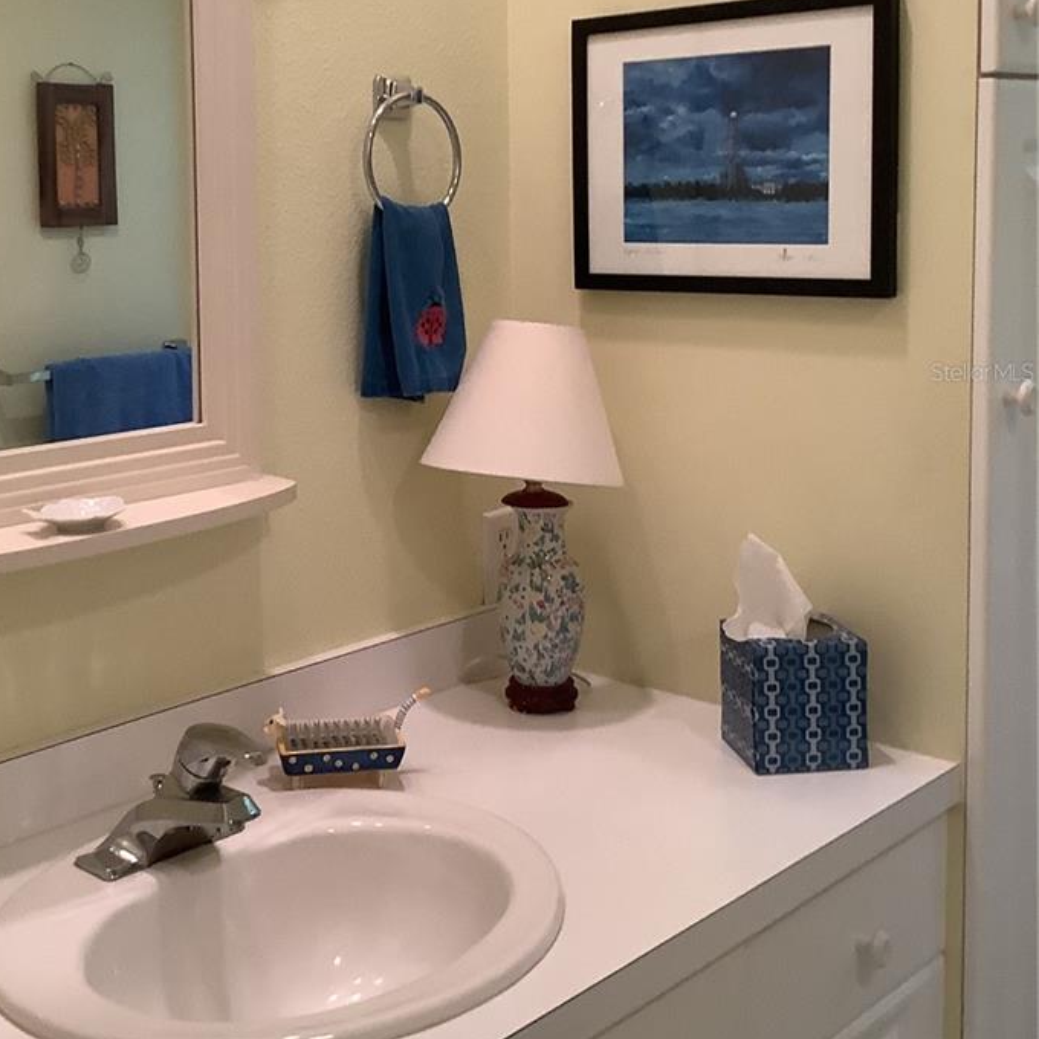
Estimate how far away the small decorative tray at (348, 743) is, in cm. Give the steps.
Edge pixels: (266, 725), (426, 698)
Physical size ≈ 16.2 cm
Size in the image = √((426 − 266)² + (725 − 698)²) = 162 px
Focal length ≈ 1640 px
Distance from the camera = focal length × physical size / size in the image = 1640 × 16.2 / 162 = 164.0 cm
